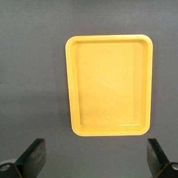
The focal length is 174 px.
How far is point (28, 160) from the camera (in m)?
0.119
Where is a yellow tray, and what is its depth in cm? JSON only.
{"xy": [109, 85], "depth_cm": 58.2}
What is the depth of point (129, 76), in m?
0.573
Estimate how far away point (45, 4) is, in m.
0.528
